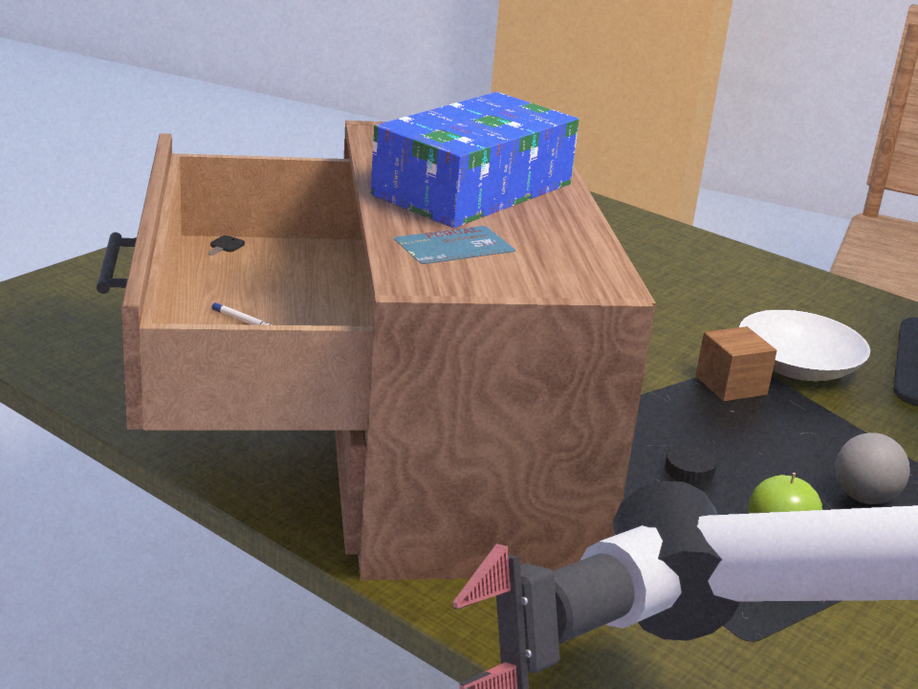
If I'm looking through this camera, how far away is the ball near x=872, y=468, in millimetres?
1183 millimeters.
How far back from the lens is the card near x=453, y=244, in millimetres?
1047 millimeters.
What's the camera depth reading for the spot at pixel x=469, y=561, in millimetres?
1066 millimeters.
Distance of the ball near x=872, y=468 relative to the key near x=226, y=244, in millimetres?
657 millimeters.
